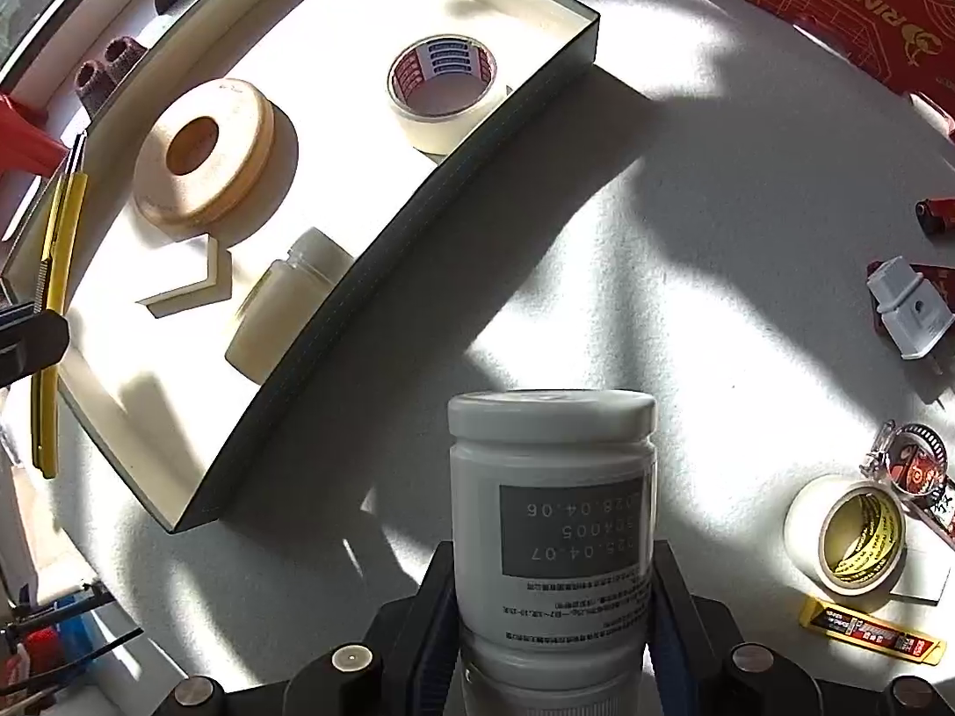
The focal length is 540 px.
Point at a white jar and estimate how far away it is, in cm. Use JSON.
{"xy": [550, 472], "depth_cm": 8.3}
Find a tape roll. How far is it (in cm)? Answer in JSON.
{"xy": [843, 531], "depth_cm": 22.2}
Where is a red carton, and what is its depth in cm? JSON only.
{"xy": [907, 27], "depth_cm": 17.9}
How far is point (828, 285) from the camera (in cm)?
22.5
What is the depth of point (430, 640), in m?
0.084
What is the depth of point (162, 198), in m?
0.195
